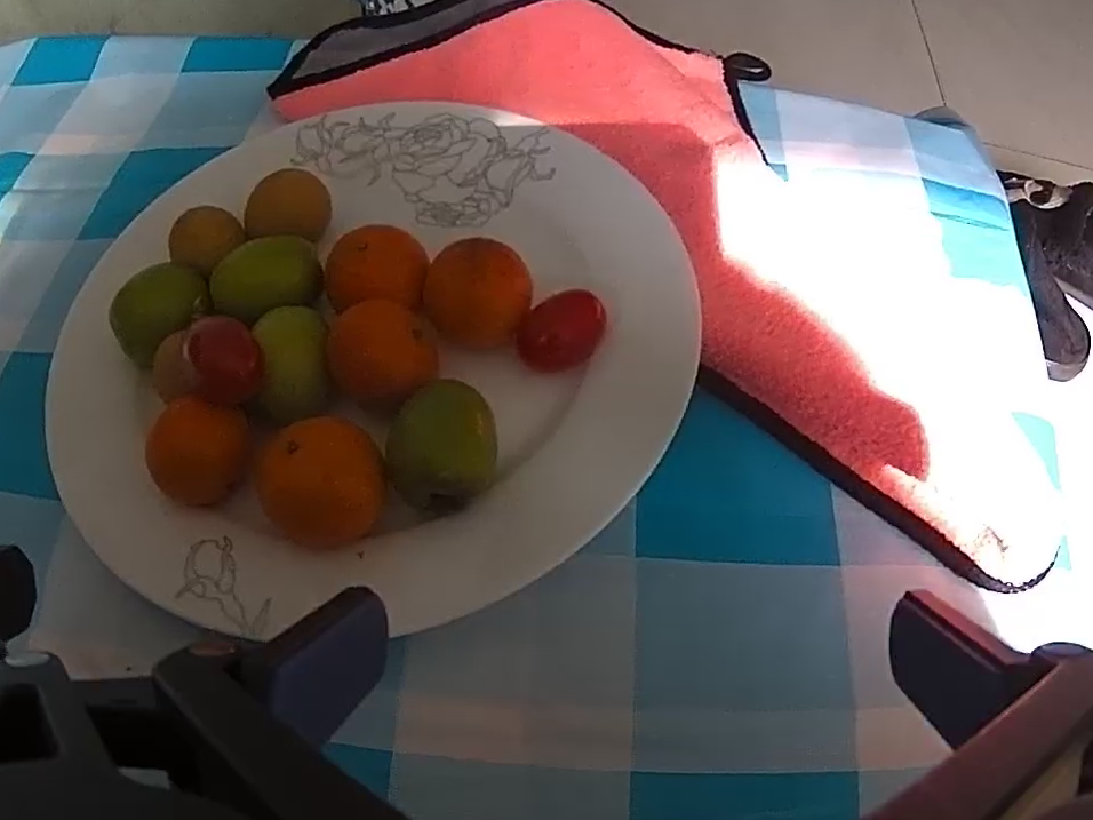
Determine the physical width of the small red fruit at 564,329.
Something like 2.7 centimeters.
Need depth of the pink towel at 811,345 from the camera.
That's 23.6 centimeters.
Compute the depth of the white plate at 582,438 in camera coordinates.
22.4 centimeters or so.
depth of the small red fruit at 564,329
It's 23.3 centimeters away.
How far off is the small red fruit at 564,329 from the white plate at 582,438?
Approximately 3.1 centimeters.
